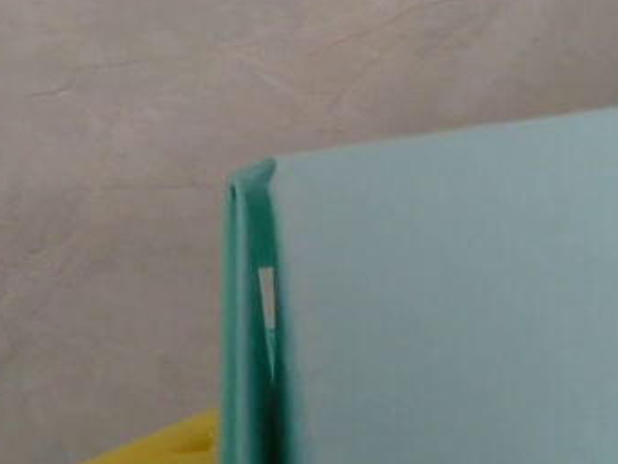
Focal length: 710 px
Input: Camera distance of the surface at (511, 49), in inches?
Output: Maybe 7.6 inches.
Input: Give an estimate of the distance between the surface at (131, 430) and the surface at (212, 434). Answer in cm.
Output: Around 6.8 centimetres.
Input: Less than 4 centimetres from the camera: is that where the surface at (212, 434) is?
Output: No.
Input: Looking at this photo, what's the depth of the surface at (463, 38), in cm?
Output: I'd estimate 19.5 centimetres.
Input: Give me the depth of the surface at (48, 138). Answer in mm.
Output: 175 millimetres.
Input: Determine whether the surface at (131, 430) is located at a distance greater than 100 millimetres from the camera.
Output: Yes.
